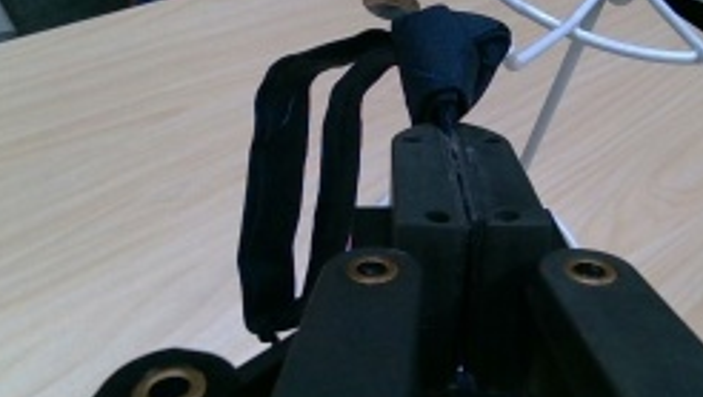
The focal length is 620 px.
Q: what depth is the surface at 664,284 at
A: 369 mm
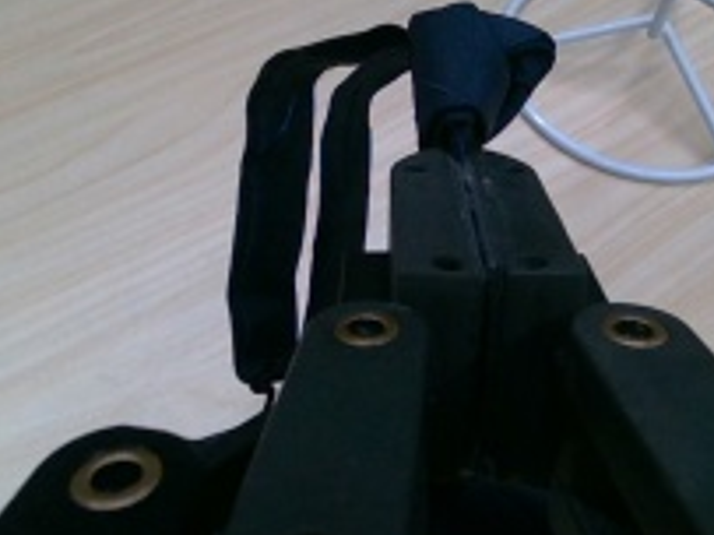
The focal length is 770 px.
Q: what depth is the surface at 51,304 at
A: 290 mm
